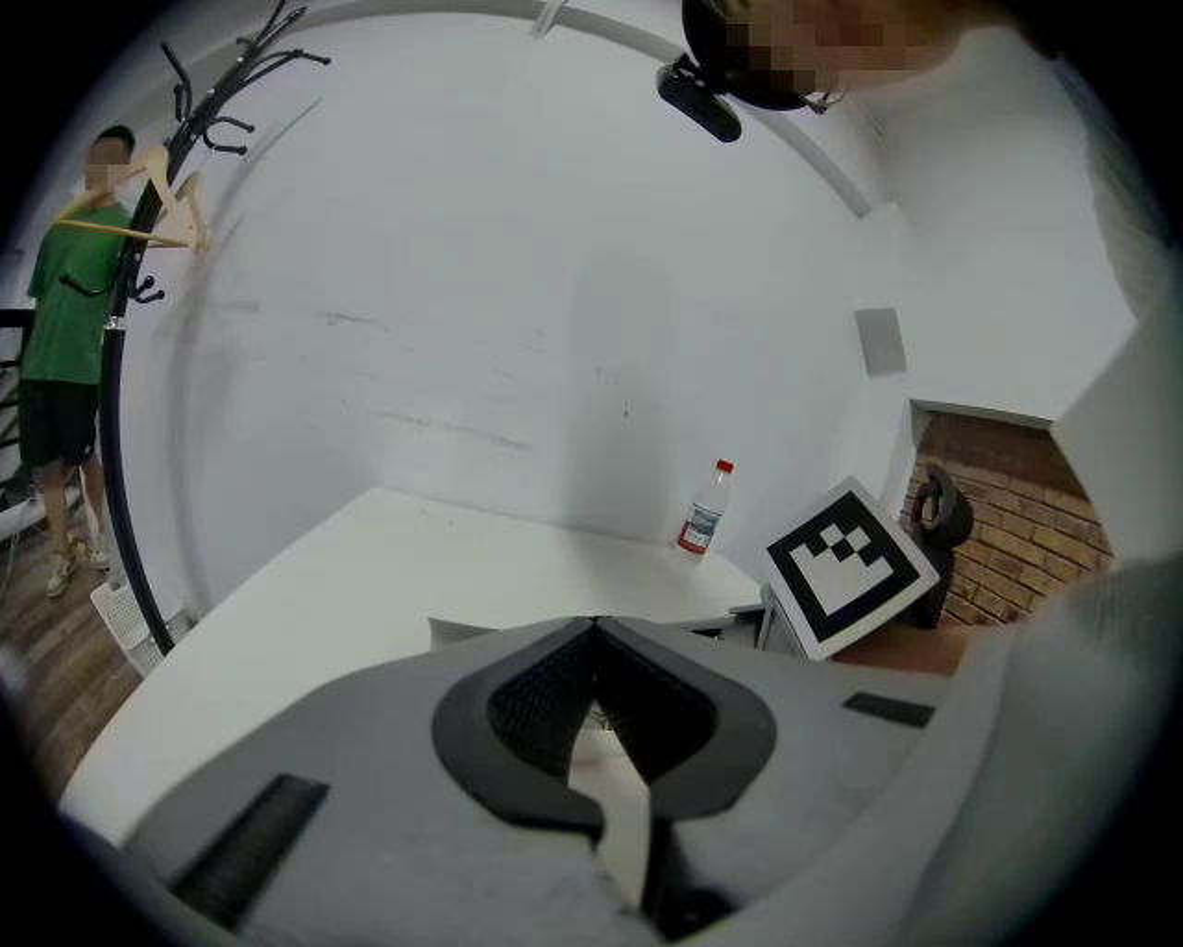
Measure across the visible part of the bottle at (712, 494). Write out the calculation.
True size ≈ 20.3 cm
Endpoints: (688, 552), (727, 460)
Apparent size = √((727 - 688)² + (552 - 460)²) = 100 px
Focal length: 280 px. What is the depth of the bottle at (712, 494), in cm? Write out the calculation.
Distance from the camera = focal length × true size / apparent size = 280 × 20.3 / 100 = 56.8 cm
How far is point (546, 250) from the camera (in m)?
0.448
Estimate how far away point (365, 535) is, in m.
0.317
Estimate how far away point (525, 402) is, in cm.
50.6
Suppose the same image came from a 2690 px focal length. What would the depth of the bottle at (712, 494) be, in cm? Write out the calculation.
Distance from the camera = focal length × true size / apparent size = 2690 × 20.3 / 100 = 546.1 cm
